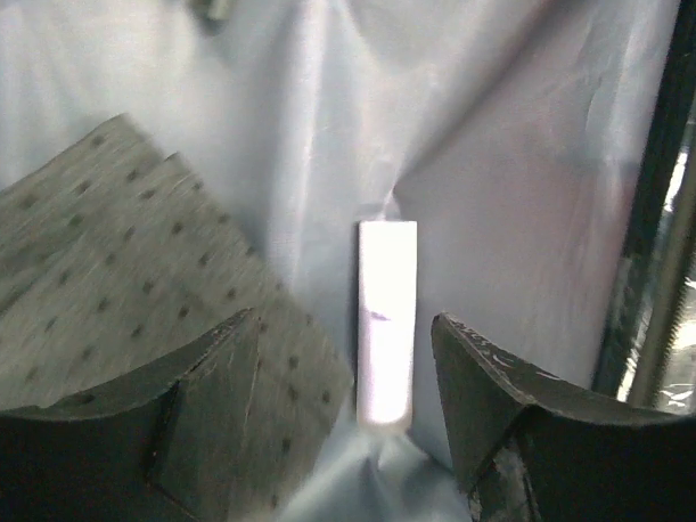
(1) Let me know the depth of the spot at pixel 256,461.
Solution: about 7.2 inches
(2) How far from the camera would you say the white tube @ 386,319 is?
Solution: about 9.5 inches
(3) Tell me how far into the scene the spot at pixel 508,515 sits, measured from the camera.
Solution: about 3.2 inches
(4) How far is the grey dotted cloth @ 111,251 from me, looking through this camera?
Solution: about 8.0 inches
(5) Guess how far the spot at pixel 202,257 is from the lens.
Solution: about 8.1 inches
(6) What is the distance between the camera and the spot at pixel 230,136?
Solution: about 8.8 inches
